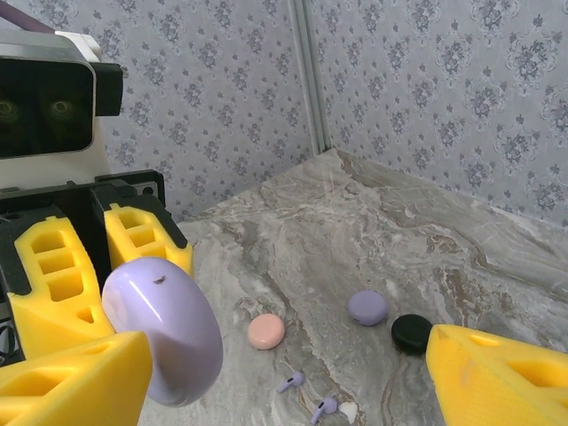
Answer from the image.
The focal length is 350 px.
Locate the pink disc with one point. Not visible? Then just say null.
(266, 330)

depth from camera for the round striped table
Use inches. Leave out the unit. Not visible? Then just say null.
null

Point to the table, then give the depth in inches. Not visible? Then just say null.
(374, 230), 23.4 inches

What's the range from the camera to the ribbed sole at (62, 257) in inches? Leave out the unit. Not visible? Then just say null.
null

